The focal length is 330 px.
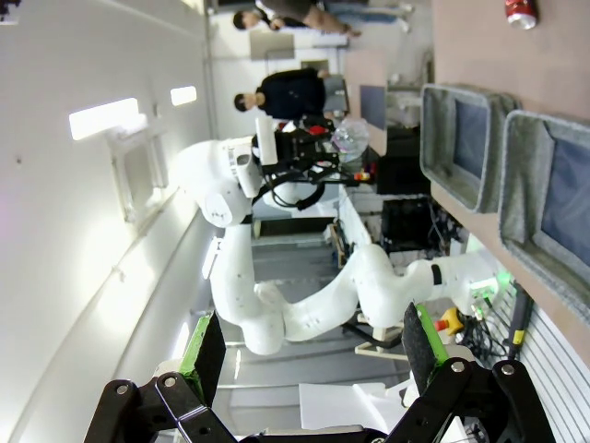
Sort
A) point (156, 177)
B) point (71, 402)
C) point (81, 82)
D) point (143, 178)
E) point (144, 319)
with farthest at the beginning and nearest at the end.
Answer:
1. point (156, 177)
2. point (143, 178)
3. point (144, 319)
4. point (81, 82)
5. point (71, 402)

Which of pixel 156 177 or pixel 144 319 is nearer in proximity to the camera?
pixel 144 319

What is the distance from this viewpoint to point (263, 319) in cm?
80.4

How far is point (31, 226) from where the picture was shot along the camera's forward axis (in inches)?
55.30

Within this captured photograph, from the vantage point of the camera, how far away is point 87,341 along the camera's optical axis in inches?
69.19

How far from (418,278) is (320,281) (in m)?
4.161

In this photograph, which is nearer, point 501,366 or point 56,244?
point 501,366

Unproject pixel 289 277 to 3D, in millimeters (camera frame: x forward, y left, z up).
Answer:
(5026, 59, -697)

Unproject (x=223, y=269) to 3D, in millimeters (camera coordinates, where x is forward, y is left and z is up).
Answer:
(735, 153, -87)

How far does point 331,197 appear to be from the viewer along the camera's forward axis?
2.932 metres

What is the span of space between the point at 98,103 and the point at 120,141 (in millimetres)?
412

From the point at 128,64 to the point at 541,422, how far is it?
331.2cm

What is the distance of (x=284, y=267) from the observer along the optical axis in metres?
5.249

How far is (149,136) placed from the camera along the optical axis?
3027 millimetres

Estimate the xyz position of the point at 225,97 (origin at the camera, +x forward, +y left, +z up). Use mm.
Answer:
(5804, 1235, 2433)

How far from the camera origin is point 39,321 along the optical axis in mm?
1366

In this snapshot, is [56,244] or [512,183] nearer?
[512,183]

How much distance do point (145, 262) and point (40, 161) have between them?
4.757 ft

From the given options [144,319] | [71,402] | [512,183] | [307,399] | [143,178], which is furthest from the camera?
[143,178]

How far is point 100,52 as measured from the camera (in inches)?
80.45

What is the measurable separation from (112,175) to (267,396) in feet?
8.741

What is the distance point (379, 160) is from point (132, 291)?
81.54 inches

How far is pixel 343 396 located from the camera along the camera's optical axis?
4.102ft
